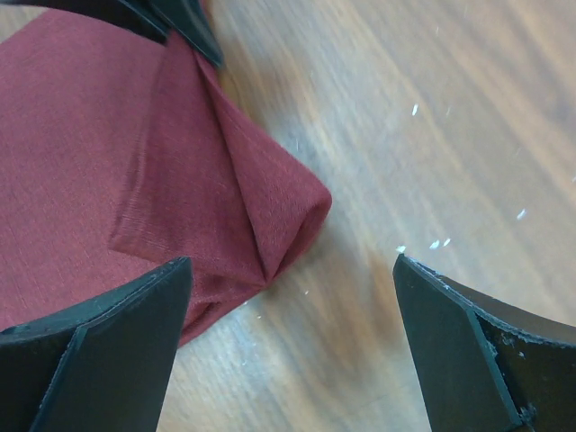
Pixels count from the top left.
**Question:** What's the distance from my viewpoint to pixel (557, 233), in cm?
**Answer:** 19.9 centimetres.

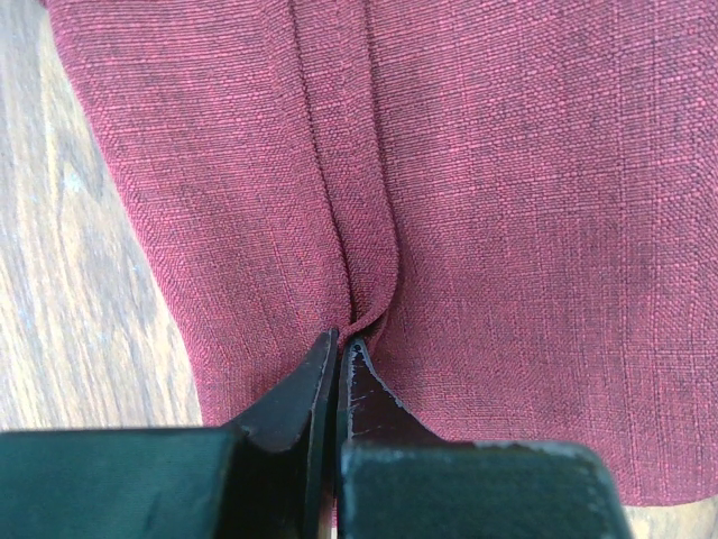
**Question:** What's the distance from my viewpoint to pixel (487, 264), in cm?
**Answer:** 12.6 centimetres.

